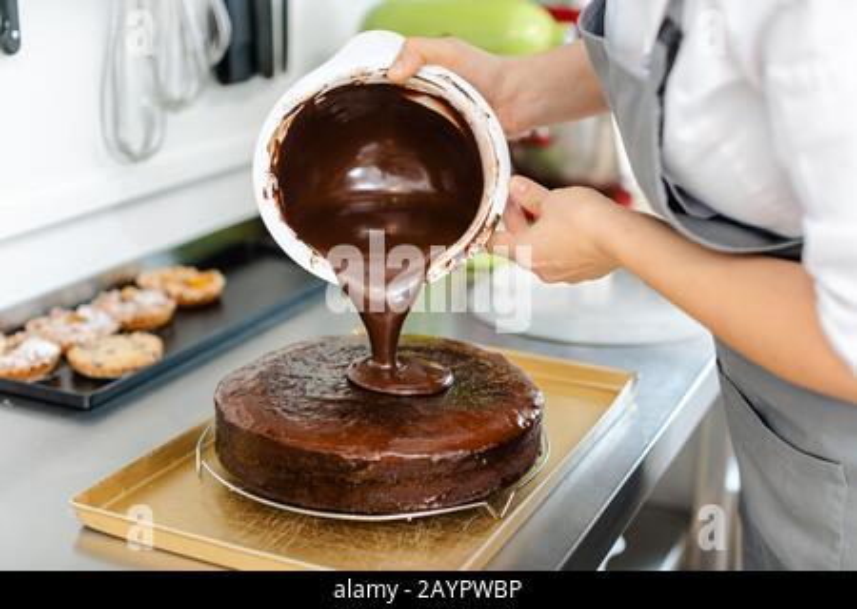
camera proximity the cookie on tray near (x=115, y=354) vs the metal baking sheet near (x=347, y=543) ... the metal baking sheet
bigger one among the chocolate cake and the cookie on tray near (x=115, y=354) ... the chocolate cake
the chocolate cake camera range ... 1.43 m
